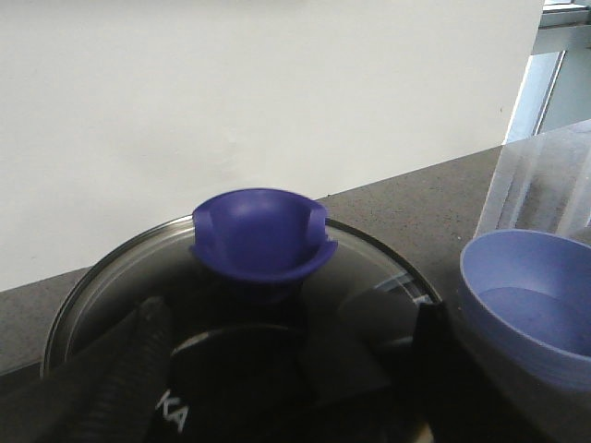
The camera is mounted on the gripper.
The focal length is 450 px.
Operator: How far is the surface at [152, 186] from where the picture was taken? Round it. Say it as you would aloud.
Robot: forty-four centimetres
Operator: Estimate the extra distance from the camera to the surface at [231, 126] compared with the surface at [201, 218]. Round it. Say it as you would aloud.
Robot: twenty-seven centimetres
Operator: The surface at [367, 197] is how far from the camera? Round it. Say it as you would aloud.
Robot: fifty-eight centimetres
Operator: Taking 20 centimetres as the threshold, is the surface at [259, 54] beyond it from the camera?
Robot: yes
Operator: Distance of the surface at [273, 158] from the lens? Round it. Say it as you would aloud.
Robot: fifty centimetres
